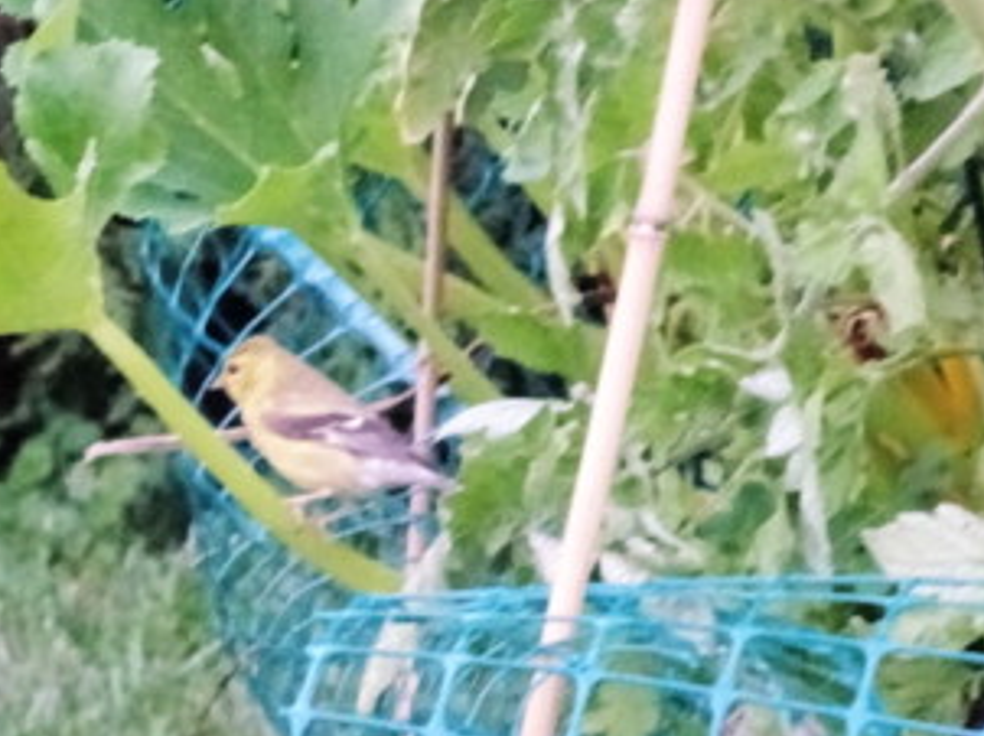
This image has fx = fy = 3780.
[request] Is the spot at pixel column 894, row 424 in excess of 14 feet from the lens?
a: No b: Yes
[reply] a: No
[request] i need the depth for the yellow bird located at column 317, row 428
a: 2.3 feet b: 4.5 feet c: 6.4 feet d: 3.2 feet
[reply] c: 6.4 feet
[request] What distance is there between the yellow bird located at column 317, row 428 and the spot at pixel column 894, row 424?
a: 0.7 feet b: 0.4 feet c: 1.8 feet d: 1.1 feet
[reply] d: 1.1 feet
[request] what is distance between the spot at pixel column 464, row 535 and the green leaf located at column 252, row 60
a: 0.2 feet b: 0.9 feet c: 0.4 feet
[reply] b: 0.9 feet
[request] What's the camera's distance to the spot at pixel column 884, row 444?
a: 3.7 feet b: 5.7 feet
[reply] b: 5.7 feet
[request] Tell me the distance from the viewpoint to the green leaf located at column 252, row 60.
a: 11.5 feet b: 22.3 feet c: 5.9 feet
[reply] c: 5.9 feet
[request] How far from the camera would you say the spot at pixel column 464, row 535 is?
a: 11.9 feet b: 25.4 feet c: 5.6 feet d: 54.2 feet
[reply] c: 5.6 feet
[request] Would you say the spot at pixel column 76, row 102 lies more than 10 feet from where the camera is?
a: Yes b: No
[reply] b: No
